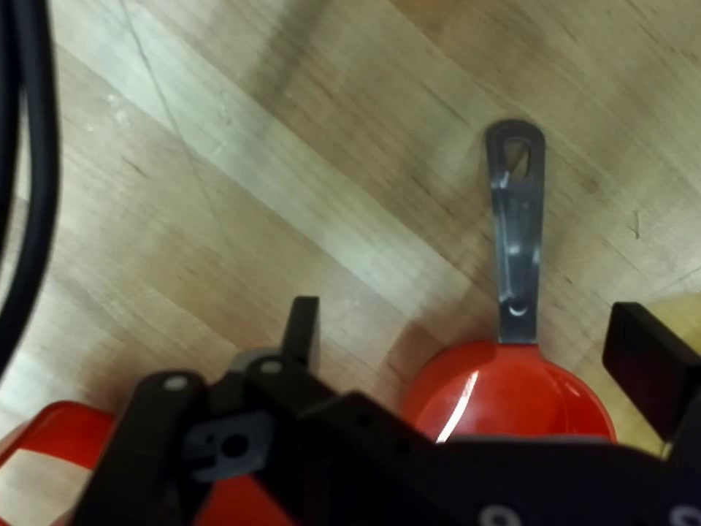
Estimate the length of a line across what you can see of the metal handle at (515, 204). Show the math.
Physical size ≈ 7.7 cm
Opposite edges: (515, 120), (515, 343)
Size in pixels = 343 − 120 = 223 px
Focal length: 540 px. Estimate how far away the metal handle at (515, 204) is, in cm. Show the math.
Depth = focal length × physical size ÷ size in pixels = 540 × 7.7 ÷ 223 = 18.6 cm
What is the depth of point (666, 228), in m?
0.202
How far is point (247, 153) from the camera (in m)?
0.186
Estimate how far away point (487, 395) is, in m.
0.211
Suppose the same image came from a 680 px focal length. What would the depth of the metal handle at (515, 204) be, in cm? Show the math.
Depth = focal length × physical size ÷ size in pixels = 680 × 7.7 ÷ 223 = 23.5 cm
